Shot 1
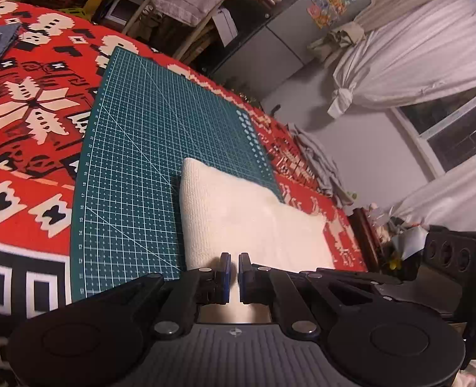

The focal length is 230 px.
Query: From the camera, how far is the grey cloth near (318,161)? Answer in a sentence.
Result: The range from the camera to the grey cloth near (318,161) is 583 mm.
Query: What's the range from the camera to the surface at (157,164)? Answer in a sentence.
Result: Measured from the camera, the surface at (157,164) is 219 mm away.
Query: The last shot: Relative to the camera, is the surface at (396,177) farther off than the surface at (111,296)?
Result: yes
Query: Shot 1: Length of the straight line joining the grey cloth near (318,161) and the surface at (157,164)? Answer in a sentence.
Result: From the grey cloth near (318,161) to the surface at (157,164) it is 468 mm.
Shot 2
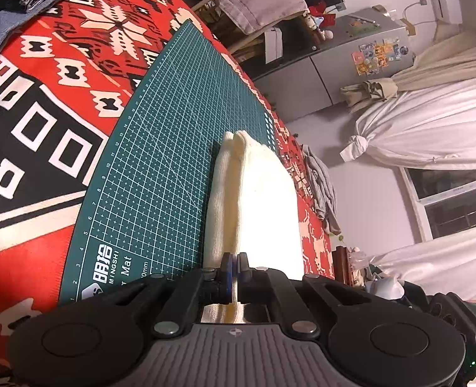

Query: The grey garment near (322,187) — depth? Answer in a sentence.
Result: In camera coordinates, the grey garment near (322,187) has a depth of 630 mm.
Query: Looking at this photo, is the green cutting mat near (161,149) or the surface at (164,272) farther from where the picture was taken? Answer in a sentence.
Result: Of the two, the green cutting mat near (161,149) and the surface at (164,272), the farther is the green cutting mat near (161,149).
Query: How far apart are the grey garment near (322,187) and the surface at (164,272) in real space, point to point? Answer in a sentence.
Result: The distance separating the grey garment near (322,187) and the surface at (164,272) is roughly 562 mm.
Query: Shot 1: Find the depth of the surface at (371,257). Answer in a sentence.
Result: Along the camera's viewing axis, the surface at (371,257) is 803 mm out.
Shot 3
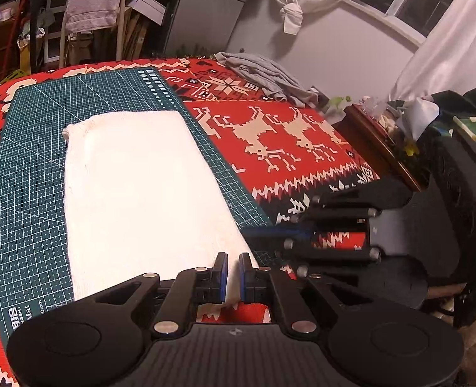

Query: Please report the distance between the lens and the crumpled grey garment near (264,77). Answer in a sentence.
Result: Along the camera's viewing axis, the crumpled grey garment near (264,77) is 501 mm out.
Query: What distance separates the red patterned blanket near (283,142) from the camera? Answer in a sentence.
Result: From the viewpoint of this photo, the red patterned blanket near (283,142) is 381 mm away.
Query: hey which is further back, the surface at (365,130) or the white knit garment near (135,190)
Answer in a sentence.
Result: Out of the surface at (365,130) and the white knit garment near (135,190), the one further from the camera is the surface at (365,130).
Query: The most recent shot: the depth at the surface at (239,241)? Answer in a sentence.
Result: The distance from the camera to the surface at (239,241) is 182 mm.
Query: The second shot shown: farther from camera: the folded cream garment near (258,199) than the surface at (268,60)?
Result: no
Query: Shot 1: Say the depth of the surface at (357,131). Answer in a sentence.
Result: The surface at (357,131) lies at roughly 1319 mm from the camera.
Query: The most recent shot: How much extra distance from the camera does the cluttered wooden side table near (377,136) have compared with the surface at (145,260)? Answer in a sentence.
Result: With the surface at (145,260) set to zero depth, the cluttered wooden side table near (377,136) sits at 574 mm.
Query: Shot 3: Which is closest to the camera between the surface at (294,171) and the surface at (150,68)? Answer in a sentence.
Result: Between the surface at (294,171) and the surface at (150,68), the one that comes first in depth is the surface at (294,171).
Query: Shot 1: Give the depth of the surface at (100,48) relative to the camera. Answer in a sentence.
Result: The range from the camera to the surface at (100,48) is 242 mm.
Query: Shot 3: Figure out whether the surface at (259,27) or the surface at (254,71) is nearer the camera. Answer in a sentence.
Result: From the camera's viewpoint, the closer of the surface at (254,71) and the surface at (259,27) is the surface at (254,71).
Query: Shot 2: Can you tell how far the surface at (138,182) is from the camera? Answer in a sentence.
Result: In camera coordinates, the surface at (138,182) has a depth of 164 mm.
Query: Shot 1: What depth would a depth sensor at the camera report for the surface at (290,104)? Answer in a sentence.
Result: The camera is separated from the surface at (290,104) by 1718 mm.
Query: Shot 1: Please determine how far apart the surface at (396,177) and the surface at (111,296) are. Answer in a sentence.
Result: Between the surface at (396,177) and the surface at (111,296), the distance is 1409 mm.
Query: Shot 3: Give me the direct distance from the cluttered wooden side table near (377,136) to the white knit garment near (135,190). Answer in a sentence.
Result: The 3D distance between the cluttered wooden side table near (377,136) and the white knit garment near (135,190) comes to 821 mm.
